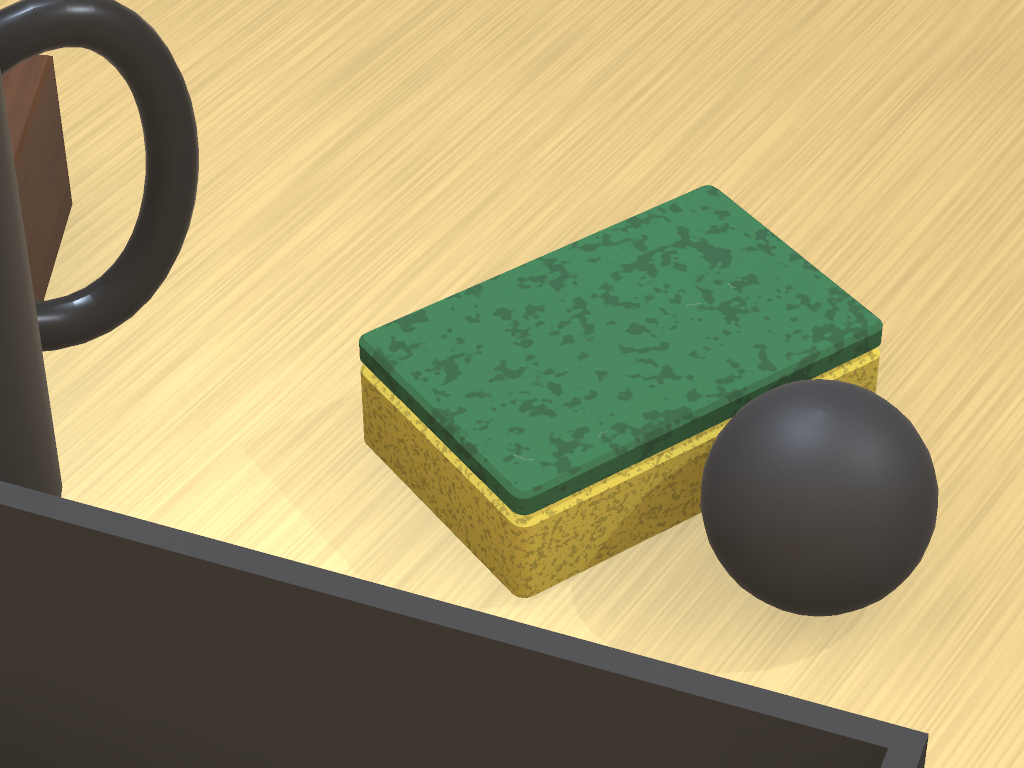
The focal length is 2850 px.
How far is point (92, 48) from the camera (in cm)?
50.9
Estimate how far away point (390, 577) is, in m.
0.532
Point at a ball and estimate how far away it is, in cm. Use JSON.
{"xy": [819, 497], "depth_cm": 49.5}
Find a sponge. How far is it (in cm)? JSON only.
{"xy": [600, 382], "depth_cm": 53.1}
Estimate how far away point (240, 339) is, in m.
0.585
